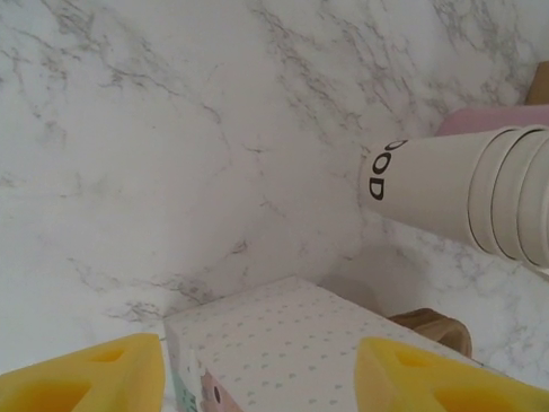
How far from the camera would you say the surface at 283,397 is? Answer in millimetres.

About 197 millimetres from the camera.

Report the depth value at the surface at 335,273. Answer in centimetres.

It's about 37.4 centimetres away.

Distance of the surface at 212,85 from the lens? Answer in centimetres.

The depth is 29.2 centimetres.

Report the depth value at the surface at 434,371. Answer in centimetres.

About 7.4 centimetres.

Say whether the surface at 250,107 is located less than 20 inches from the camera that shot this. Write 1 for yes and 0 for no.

1

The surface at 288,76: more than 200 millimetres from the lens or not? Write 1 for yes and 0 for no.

1

